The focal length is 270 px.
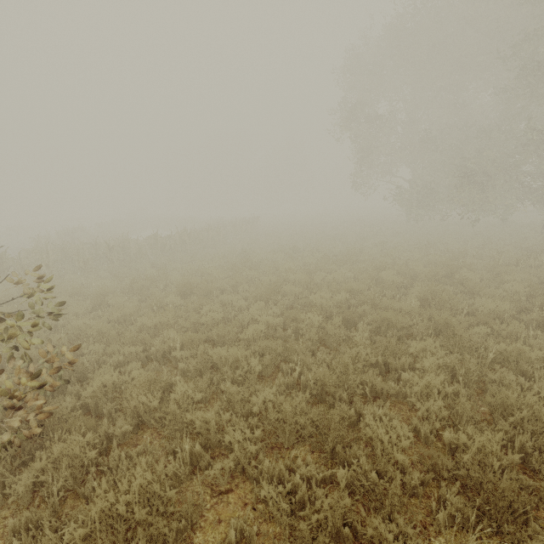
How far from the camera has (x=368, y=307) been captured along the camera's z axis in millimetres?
7340

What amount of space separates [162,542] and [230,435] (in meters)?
1.15

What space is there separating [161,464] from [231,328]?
3.76 metres

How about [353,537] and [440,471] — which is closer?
[353,537]

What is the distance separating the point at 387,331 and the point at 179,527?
18.3 feet

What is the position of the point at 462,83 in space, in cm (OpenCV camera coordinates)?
(1418, -1400, 2022)

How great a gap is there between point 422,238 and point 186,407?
18.5m

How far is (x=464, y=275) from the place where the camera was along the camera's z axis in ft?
29.9

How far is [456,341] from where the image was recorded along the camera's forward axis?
554cm

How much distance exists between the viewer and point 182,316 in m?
8.05

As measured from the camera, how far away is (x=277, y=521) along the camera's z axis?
9.48ft

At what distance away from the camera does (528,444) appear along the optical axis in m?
3.34

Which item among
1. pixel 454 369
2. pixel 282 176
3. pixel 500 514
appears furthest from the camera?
pixel 282 176

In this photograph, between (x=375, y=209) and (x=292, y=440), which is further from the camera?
(x=375, y=209)

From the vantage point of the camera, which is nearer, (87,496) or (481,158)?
(87,496)

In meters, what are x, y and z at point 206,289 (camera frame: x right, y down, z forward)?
(-2.36, 0.63, 9.76)

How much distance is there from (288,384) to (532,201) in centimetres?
1980

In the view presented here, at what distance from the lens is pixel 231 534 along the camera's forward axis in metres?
2.71

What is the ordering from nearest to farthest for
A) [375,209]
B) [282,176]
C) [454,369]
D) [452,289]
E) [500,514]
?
[500,514] → [454,369] → [452,289] → [375,209] → [282,176]

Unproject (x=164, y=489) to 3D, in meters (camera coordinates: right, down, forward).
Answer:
(-1.14, 2.30, 2.88)

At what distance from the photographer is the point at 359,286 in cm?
862
